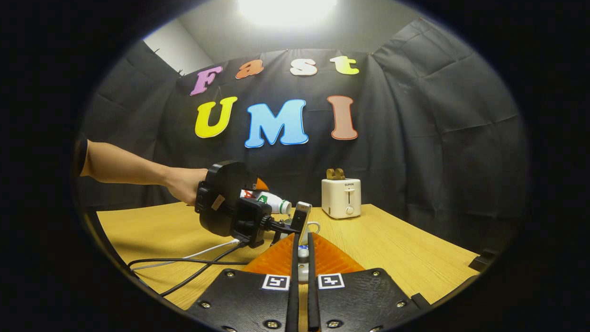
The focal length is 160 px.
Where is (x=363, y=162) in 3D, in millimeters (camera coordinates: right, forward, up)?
(365, 748, 23)

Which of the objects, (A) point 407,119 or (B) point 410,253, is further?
(A) point 407,119

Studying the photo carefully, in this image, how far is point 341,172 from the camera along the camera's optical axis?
23.49 inches

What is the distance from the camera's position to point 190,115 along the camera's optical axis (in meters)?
0.829

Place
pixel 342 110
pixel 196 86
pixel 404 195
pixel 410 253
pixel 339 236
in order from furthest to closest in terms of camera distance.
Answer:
pixel 196 86, pixel 342 110, pixel 404 195, pixel 339 236, pixel 410 253

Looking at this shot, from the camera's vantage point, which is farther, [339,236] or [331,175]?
[331,175]

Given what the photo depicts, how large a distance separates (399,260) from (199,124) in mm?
1159

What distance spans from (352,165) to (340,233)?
480 mm

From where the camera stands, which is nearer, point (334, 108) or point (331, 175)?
point (331, 175)

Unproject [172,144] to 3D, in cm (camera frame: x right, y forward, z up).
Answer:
(-86.0, 78.8, 17.4)

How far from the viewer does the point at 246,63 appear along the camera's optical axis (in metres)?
0.954

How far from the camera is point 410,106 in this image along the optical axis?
561 millimetres

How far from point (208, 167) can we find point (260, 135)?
38.5 cm

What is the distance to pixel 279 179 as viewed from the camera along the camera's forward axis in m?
0.787

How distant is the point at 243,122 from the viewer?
0.832m

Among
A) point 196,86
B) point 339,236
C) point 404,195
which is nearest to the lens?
point 339,236

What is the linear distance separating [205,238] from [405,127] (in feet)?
3.162

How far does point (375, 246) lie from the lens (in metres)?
0.249

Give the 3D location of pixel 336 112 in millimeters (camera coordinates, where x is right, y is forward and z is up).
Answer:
(235, 786, 346)

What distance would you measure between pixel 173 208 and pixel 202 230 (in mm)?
408

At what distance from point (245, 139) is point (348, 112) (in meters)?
0.612

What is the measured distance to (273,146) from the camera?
796 mm

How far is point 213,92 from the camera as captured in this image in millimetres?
879
